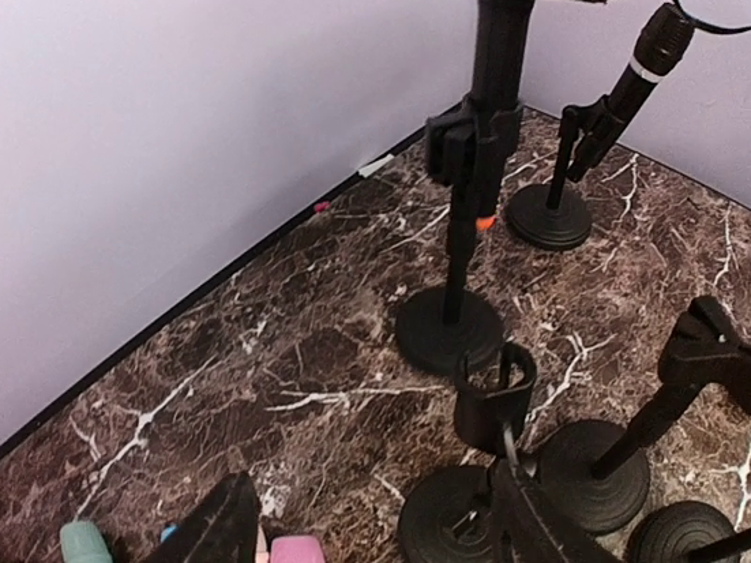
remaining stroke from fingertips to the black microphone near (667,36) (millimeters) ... 301
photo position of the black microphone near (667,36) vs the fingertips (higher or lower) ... higher
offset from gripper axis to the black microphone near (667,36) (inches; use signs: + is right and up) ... [10.1, 4.9]
